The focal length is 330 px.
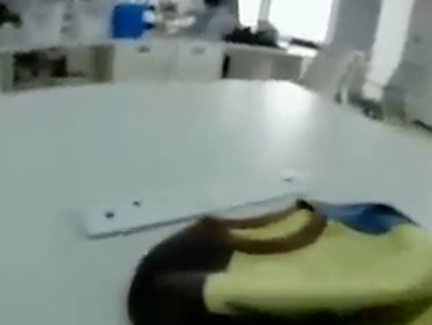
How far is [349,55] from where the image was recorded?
2.285m

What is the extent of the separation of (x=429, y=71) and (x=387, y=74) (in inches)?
31.10

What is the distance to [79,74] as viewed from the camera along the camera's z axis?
3.940m

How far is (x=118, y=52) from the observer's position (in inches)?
76.73

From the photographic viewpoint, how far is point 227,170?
1.410 ft

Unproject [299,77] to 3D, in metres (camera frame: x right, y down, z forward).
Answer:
(0.695, -0.730, 2.719)

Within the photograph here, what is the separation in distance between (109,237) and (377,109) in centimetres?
345.6

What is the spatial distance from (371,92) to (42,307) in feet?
13.056

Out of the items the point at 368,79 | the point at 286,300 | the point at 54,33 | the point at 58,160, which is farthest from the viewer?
the point at 368,79

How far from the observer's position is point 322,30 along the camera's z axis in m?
4.638

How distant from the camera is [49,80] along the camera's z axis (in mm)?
3648

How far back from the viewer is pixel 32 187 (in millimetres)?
338

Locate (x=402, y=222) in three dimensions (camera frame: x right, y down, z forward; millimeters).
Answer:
(209, 63, 328)

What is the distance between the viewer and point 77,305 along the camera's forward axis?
207 millimetres

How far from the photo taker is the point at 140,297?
8.23 inches

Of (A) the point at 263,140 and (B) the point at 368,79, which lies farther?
(B) the point at 368,79

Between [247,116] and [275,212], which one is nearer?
[275,212]

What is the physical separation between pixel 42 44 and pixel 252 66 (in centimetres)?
186.9

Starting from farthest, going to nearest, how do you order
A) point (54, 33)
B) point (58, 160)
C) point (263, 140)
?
point (54, 33) > point (263, 140) > point (58, 160)

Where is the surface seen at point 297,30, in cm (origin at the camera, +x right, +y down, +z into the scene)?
(128.2, -215.8, 500.8)

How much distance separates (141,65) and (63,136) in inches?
66.99

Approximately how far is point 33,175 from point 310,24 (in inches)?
205.54

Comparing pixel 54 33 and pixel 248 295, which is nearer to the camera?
pixel 248 295
